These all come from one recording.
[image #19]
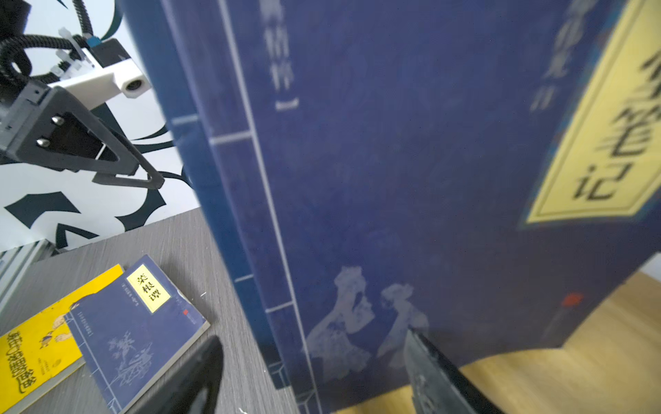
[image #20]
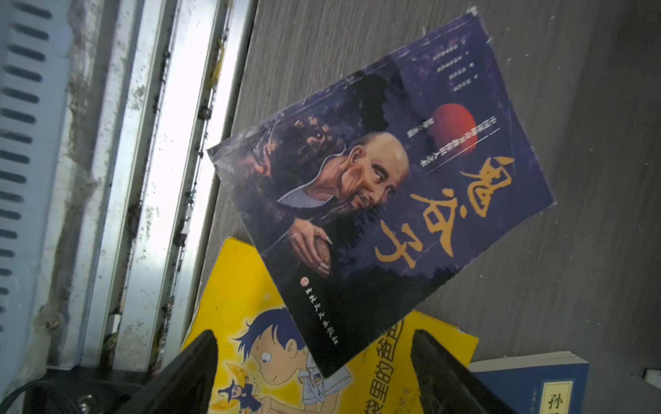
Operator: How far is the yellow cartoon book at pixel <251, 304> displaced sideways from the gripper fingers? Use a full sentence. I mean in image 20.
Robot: The lateral shift required before the jaws line up with the yellow cartoon book at pixel <251, 304> is 4.1 cm to the left.
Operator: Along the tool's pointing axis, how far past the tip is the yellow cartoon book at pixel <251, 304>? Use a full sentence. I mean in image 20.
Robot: The approach depth from the fingertips to the yellow cartoon book at pixel <251, 304> is about 4.9 cm.
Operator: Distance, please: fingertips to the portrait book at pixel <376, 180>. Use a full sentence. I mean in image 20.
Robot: The straight-line distance between the gripper tips and the portrait book at pixel <376, 180> is 10.2 cm.
